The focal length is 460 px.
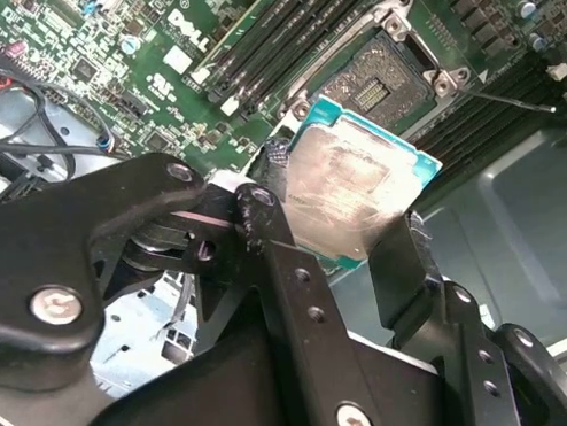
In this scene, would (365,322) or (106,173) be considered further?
(365,322)

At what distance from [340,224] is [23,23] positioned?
233 mm

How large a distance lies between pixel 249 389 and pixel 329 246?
9.2 centimetres

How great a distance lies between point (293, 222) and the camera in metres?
0.150

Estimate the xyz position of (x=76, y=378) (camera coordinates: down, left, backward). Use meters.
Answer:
(0.022, 0.028, -0.062)

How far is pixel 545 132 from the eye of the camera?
0.280 metres

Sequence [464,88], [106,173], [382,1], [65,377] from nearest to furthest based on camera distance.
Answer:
[65,377] < [106,173] < [382,1] < [464,88]

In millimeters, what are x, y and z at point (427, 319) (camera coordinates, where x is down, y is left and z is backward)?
(27, -36, -111)

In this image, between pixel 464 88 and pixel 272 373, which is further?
pixel 464 88

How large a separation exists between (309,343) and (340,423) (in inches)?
0.54

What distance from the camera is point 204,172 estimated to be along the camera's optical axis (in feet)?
1.034

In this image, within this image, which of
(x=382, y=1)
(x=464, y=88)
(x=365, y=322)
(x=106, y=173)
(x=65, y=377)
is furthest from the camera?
(x=365, y=322)

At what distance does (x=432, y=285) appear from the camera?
121mm

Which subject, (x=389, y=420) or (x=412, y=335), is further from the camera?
(x=412, y=335)

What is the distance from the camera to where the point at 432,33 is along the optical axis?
25.5cm

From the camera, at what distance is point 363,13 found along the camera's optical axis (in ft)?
0.826

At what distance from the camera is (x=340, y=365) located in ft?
0.228

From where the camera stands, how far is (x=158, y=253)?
0.340ft

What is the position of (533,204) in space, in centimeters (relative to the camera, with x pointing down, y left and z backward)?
(-0.5, -14.3, -25.4)

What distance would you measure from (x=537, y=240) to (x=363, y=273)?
12.9 centimetres

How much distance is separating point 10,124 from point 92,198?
26.6 cm

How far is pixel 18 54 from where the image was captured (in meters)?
0.276

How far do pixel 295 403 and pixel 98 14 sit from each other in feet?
0.867
